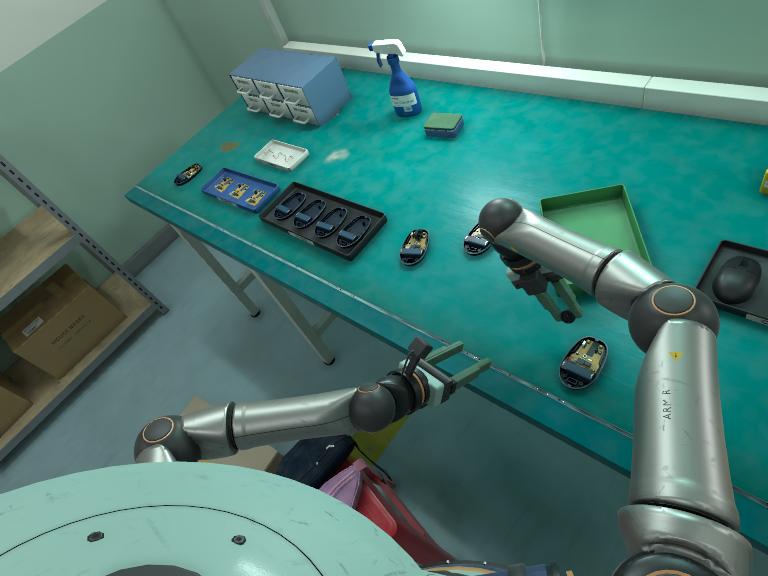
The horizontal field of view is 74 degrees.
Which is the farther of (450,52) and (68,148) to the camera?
(68,148)

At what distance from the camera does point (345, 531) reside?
0.889 feet

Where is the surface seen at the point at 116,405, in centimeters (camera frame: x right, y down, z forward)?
(-120.1, 52.7, 227.6)

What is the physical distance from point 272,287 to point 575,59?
1.106 metres

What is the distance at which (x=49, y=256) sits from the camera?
2068mm

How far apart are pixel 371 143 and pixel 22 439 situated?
2052 millimetres

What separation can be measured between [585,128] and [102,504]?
4.188 feet

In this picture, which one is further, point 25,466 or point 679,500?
point 25,466

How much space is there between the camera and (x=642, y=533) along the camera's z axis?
0.405m

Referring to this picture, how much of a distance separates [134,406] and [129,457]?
0.243 metres

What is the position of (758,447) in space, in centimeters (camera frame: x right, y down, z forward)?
(53.5, 22.8, 72.5)

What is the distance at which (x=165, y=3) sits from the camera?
8.035ft

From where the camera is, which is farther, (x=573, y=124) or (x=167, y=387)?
(x=167, y=387)

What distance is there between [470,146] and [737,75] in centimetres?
59.9

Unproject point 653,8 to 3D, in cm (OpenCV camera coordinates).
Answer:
(59.3, -61.5, 111.6)

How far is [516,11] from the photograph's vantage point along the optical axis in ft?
4.352

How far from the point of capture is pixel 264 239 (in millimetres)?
1368

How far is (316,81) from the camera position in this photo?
1.556 m

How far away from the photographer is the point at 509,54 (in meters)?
1.439

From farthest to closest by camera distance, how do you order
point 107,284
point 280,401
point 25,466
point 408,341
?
point 107,284
point 25,466
point 408,341
point 280,401

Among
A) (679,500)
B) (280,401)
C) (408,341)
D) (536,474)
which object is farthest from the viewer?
(536,474)

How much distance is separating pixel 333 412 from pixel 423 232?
592mm

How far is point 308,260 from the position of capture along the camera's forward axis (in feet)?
4.140
